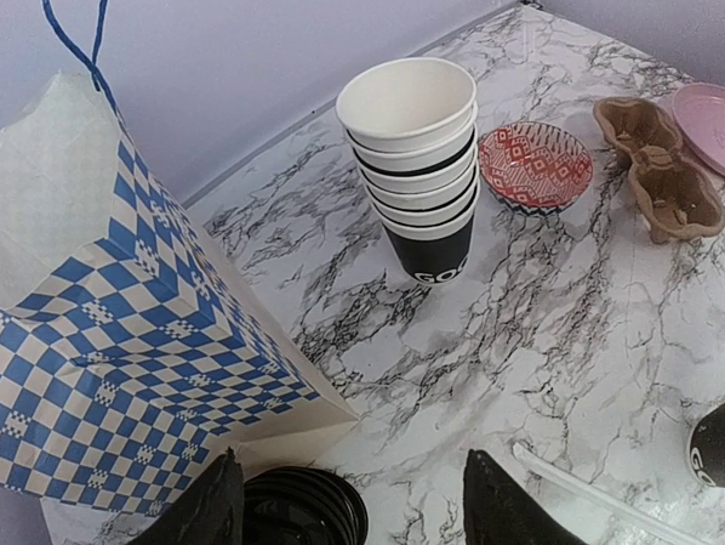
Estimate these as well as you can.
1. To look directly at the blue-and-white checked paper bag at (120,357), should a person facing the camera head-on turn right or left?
right
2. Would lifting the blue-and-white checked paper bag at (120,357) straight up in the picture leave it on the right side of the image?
no
